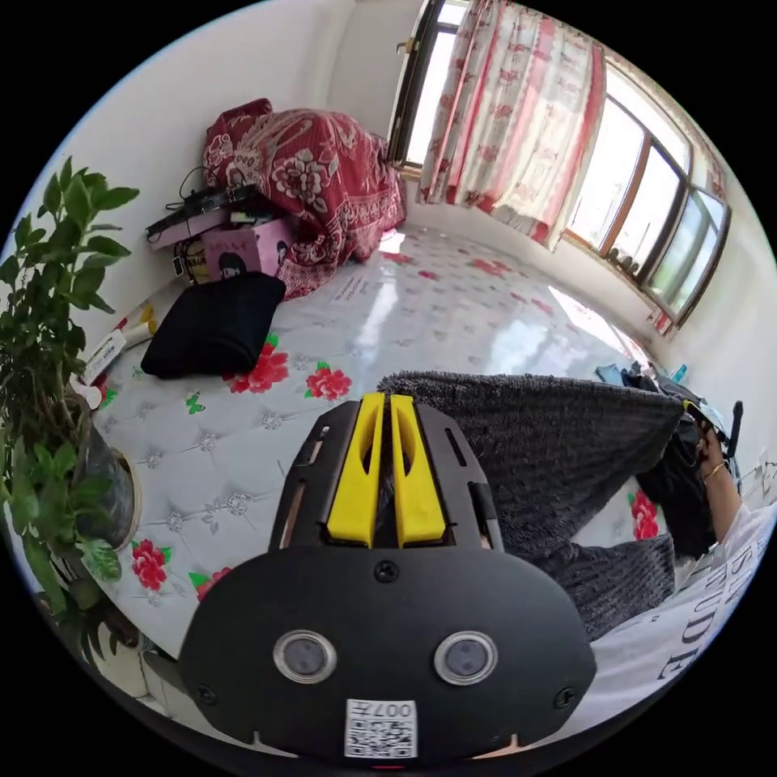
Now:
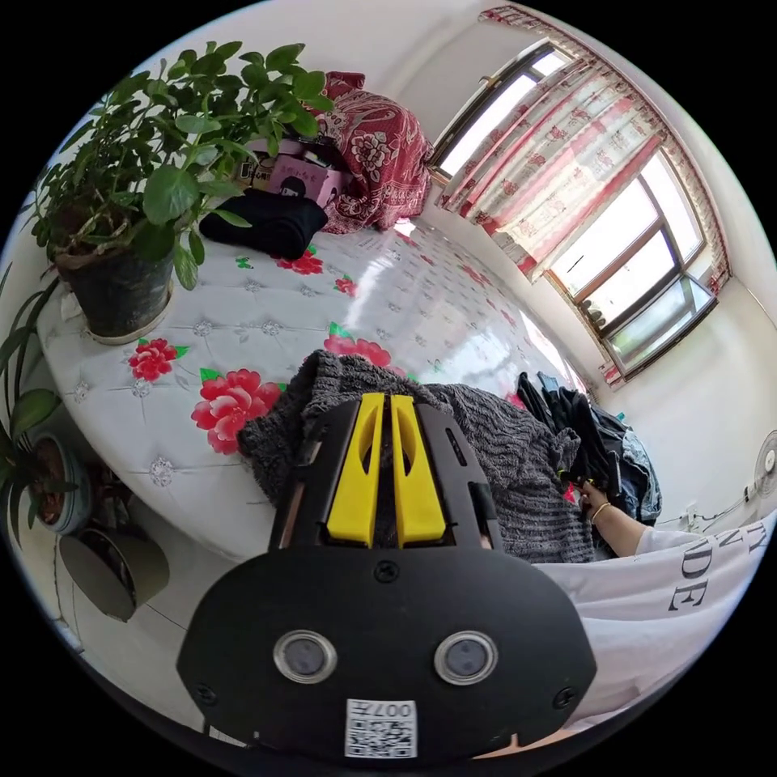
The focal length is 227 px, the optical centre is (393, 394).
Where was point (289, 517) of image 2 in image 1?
on the gripper
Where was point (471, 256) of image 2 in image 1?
[478, 245]
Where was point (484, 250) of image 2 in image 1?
[489, 232]
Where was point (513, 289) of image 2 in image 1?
[535, 264]
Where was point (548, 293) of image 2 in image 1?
[572, 256]
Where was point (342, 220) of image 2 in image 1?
[309, 272]
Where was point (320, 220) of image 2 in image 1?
[273, 293]
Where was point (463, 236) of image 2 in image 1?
[461, 225]
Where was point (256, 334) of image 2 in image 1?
[225, 519]
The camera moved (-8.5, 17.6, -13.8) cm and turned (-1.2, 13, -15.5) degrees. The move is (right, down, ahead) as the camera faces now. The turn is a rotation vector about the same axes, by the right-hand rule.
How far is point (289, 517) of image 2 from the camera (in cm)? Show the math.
Same point in image 1: it moves with the camera, so can't triangulate
Depth: about 6.2 cm
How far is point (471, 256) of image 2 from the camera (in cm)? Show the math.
Same point in image 1: (478, 245)
Lens distortion: too large to triangulate
Depth: about 142.8 cm
